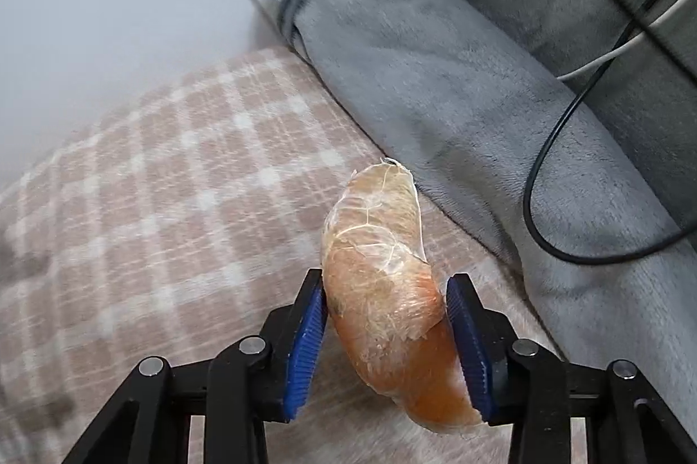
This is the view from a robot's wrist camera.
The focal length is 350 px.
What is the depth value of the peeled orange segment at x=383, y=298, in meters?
0.101 m

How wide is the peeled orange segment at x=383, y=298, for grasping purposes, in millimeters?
36 mm

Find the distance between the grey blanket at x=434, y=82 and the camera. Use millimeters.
179 mm

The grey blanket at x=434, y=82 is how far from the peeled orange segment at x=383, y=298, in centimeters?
12.3 cm

